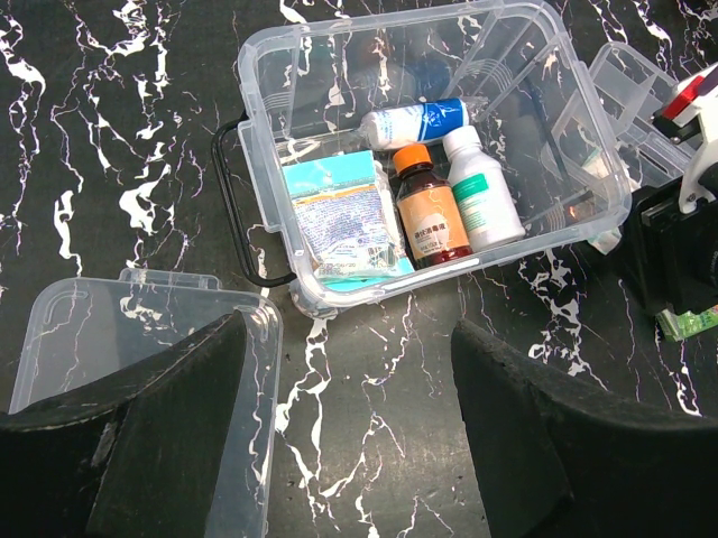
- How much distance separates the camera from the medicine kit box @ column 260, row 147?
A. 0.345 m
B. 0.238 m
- B
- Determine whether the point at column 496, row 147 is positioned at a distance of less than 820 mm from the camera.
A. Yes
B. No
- A
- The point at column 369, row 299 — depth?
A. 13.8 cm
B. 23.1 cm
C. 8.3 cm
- B
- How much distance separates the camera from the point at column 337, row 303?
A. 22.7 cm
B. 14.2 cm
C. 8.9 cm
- A
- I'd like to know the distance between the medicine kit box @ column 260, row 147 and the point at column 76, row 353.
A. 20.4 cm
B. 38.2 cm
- A
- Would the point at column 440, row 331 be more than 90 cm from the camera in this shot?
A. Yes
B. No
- B
